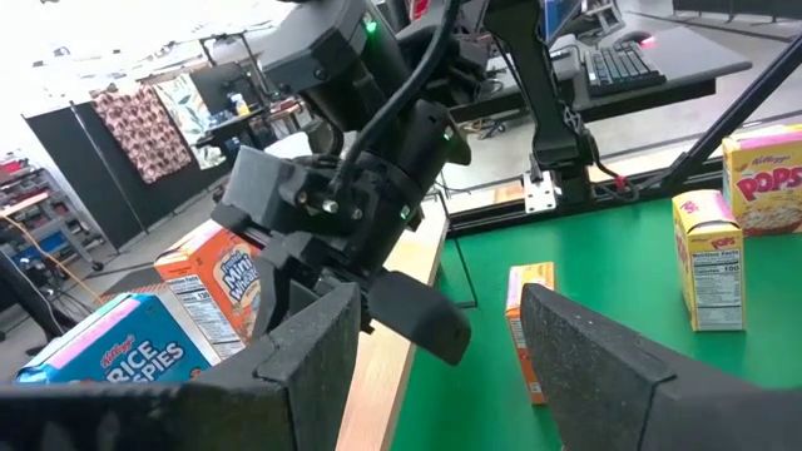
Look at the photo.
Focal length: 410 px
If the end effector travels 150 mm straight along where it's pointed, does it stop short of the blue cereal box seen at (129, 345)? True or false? False.
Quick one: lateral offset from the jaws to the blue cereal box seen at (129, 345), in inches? Just about 7.3 in to the left.
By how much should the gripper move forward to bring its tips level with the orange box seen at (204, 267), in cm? 20.7 cm.
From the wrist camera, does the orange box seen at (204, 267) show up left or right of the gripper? For the orange box seen at (204, 267), it's left.
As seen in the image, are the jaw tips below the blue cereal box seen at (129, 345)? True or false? False.
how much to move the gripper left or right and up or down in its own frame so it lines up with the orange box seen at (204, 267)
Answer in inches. It's 7.0 in to the left and 3.5 in down.
